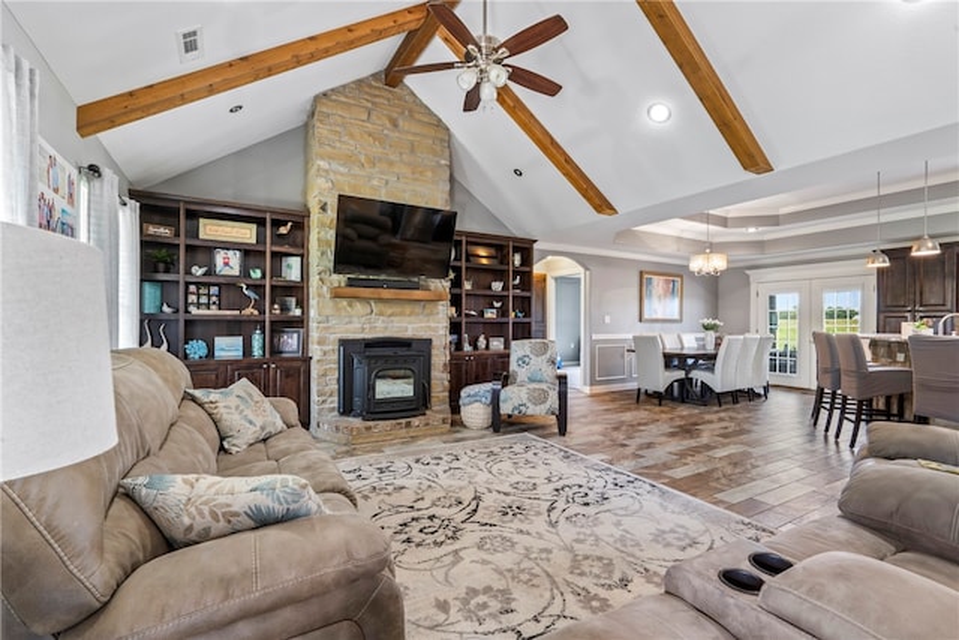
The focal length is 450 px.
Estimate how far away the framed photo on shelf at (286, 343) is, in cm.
496.9
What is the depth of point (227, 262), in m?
4.67
